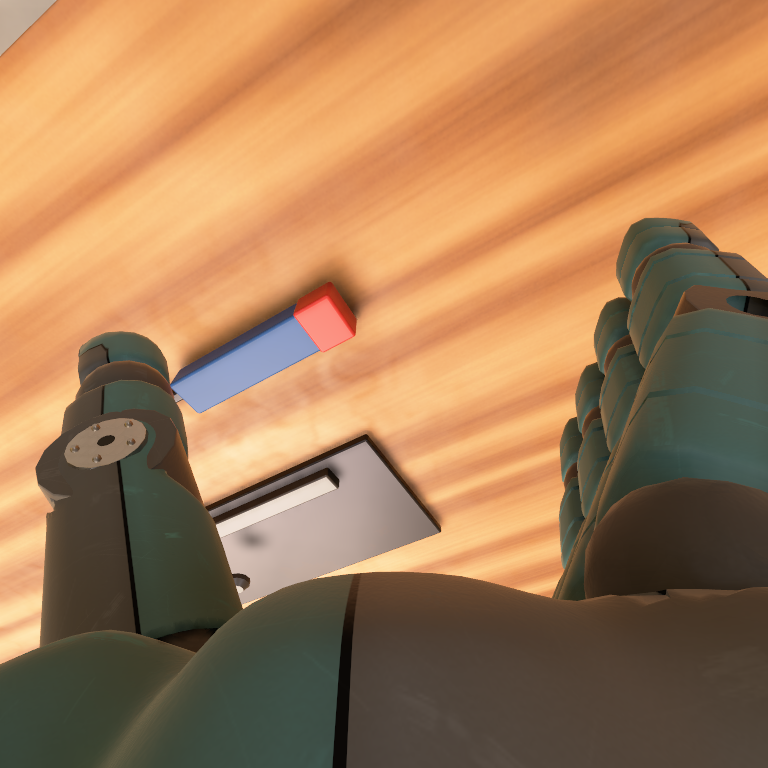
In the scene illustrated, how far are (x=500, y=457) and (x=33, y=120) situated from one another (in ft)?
1.15

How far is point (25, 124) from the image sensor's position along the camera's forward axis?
0.22 meters

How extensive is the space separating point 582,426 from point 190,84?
0.768 feet

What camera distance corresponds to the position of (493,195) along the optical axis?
0.787 ft

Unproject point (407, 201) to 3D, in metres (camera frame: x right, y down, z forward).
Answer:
(0.013, -0.099, 0.241)

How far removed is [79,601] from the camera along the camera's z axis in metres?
0.08

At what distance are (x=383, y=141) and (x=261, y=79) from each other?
6.3 centimetres

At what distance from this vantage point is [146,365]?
0.497 feet

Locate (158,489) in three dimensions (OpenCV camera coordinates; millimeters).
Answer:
(-51, 24, 100)

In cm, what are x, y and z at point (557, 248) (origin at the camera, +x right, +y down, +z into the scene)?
(10.1, -7.9, 25.7)

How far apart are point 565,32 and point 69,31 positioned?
0.22 meters

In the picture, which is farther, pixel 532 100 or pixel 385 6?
pixel 532 100

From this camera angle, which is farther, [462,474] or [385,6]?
[462,474]

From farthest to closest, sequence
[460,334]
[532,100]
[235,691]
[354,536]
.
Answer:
[354,536], [460,334], [532,100], [235,691]

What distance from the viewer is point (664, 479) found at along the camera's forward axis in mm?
55

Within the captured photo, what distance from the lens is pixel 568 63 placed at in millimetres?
207

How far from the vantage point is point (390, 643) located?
2.9 centimetres

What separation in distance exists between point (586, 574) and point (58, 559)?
96 millimetres

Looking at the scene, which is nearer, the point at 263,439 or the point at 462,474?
the point at 263,439

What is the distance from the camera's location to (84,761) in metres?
0.04

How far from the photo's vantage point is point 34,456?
0.34 metres

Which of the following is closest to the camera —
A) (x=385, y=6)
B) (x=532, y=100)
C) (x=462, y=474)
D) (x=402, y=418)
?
(x=385, y=6)

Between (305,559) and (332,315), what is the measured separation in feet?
0.86
